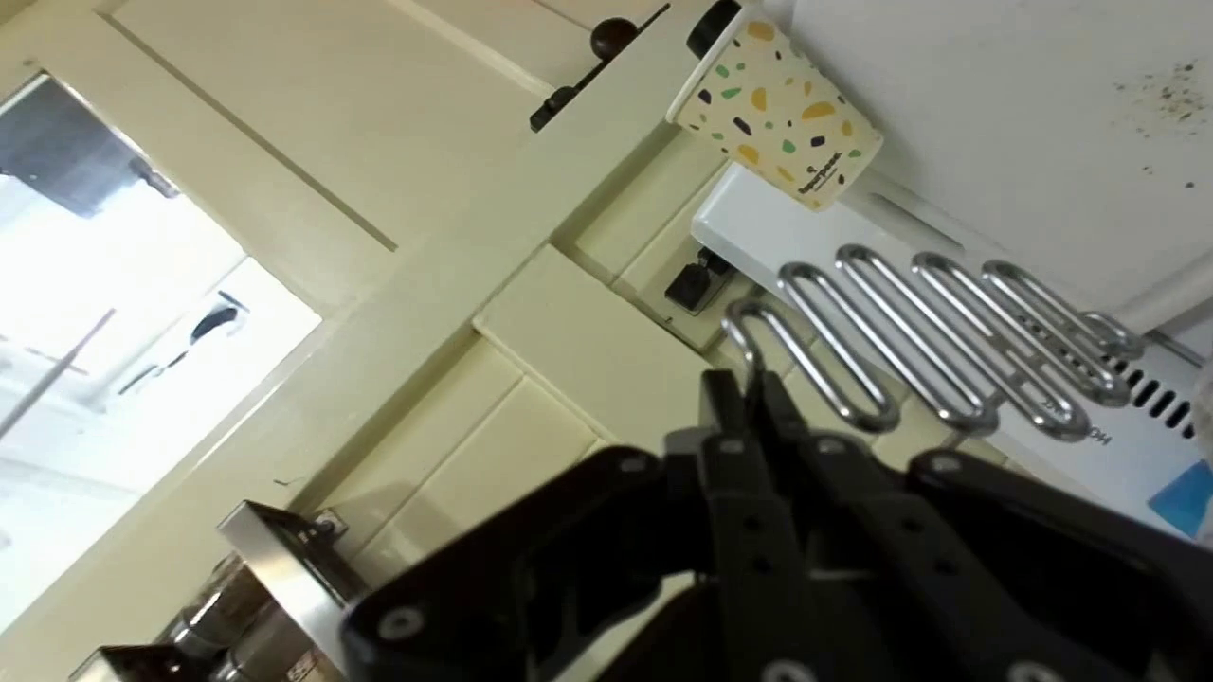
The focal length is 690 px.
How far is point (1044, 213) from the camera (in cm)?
38.3
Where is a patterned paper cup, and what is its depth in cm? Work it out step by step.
Location: (760, 105)
Edges: (701, 57), (869, 161)
Apparent size = √((869 − 701)² + (161 − 57)²) = 198 px
True size ≈ 11.4 cm
Distance from the camera = focal length × true size ÷ apparent size = 690 × 11.4 ÷ 198 = 39.7 cm
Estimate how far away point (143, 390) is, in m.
2.428
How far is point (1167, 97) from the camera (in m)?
0.291
